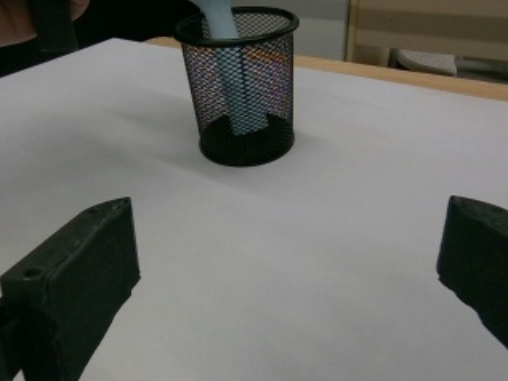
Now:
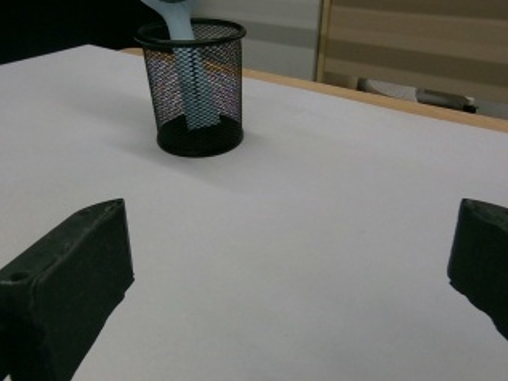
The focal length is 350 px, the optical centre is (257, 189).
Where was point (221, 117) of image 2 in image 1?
[271, 121]
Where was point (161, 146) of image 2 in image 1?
[205, 155]
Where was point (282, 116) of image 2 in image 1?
[333, 109]
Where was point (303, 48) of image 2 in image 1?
[333, 21]
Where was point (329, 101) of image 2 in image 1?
[382, 89]
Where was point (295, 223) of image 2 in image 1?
[369, 247]
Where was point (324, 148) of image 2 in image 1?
[387, 147]
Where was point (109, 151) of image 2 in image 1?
[150, 162]
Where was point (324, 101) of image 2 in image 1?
[377, 89]
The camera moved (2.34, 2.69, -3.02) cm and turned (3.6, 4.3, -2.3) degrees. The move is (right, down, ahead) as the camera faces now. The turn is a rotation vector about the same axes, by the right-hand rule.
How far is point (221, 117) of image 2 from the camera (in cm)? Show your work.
Match in image 1: (271, 121)
Lens distortion: small
Without the rotation = (271, 121) rotated by (-3.6, -4.3, 2.3) degrees = (247, 144)
Parallax in y = 144 - 117 = 27 px
Pixels from centre = 144 - 189 = -45 px
Depth = (focal length * move down - pixels from centre * move ahead) / parallax = (350 * 2.69 - (-45) * (-3.02)) / 27 = (941.5 - 135.9) / 27 = 805.6 / 27 = 29.8 cm
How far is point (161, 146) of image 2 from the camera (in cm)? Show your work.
Match in image 1: (205, 155)
Lens distortion: small
Without the rotation = (205, 155) rotated by (-3.6, -4.3, 2.3) degrees = (179, 174)
Parallax in y = 174 - 146 = 28 px
Pixels from centre = 174 - 189 = -15 px
Depth = (focal length * move down - pixels from centre * move ahead) / parallax = (350 * 2.69 - (-15) * (-3.02)) / 28 = (941.5 - 45.3) / 28 = 896.2 / 28 = 32.0 cm
